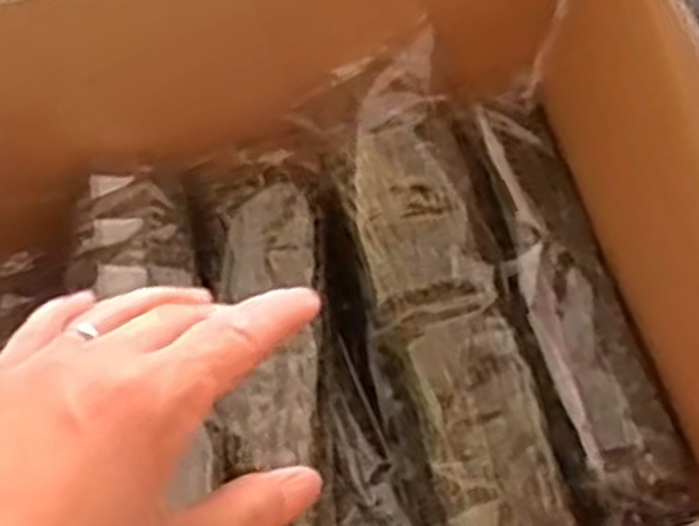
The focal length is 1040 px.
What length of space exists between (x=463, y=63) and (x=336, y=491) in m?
0.237

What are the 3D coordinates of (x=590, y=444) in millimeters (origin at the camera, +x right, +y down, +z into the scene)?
(118, 91, 530)

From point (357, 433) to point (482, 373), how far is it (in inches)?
3.01

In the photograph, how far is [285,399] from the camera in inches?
20.14

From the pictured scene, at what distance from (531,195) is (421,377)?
127mm

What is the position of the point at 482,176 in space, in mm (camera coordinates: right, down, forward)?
(73, -47, 608)

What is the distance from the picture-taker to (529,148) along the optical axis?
614mm

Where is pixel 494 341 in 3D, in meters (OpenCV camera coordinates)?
(0.070, 0.040, 0.526)

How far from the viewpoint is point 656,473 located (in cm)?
53.3

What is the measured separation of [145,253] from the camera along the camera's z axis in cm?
52.5

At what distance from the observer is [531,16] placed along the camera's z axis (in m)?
0.567

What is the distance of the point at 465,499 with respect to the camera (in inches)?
20.07

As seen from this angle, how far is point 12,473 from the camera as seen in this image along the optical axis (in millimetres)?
229

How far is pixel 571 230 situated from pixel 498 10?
123mm

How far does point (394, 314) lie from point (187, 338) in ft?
0.949

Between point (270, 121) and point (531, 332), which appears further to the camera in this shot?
point (270, 121)

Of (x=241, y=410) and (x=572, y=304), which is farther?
(x=572, y=304)

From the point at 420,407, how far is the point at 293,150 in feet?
0.571

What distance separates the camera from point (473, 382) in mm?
522

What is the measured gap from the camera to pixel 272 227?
556 mm
